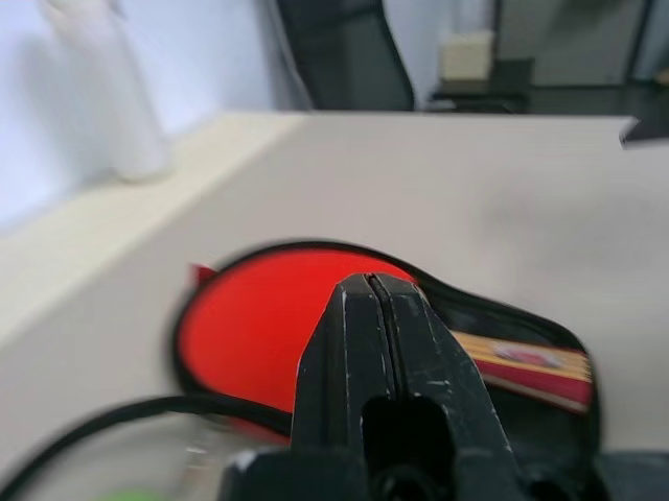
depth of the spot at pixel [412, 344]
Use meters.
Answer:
approximately 0.067 m
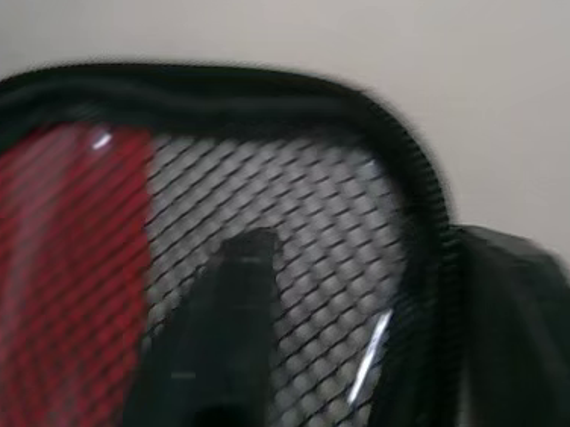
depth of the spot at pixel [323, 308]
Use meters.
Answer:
approximately 0.105 m
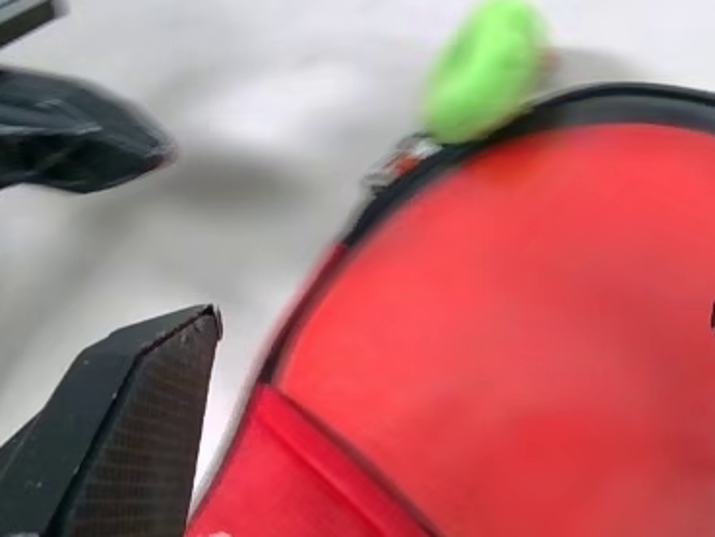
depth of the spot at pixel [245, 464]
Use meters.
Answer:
approximately 0.218 m
